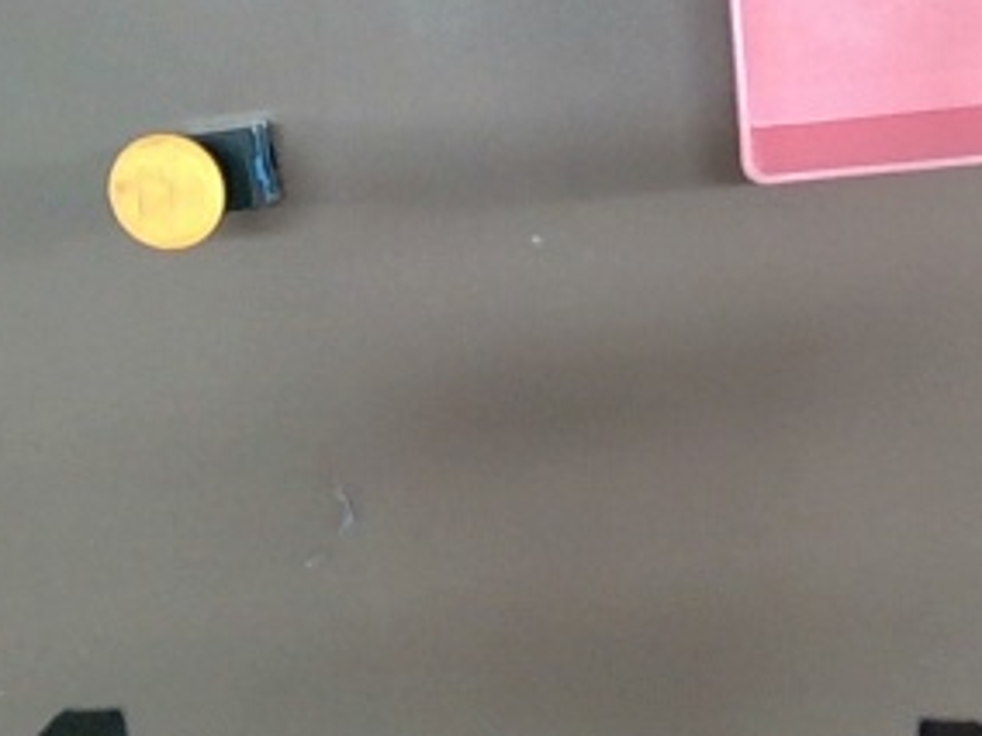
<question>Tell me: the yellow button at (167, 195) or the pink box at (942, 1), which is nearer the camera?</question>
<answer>the yellow button</answer>
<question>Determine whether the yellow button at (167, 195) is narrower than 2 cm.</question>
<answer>nope</answer>
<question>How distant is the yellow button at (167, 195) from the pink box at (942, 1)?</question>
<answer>29.5 cm</answer>
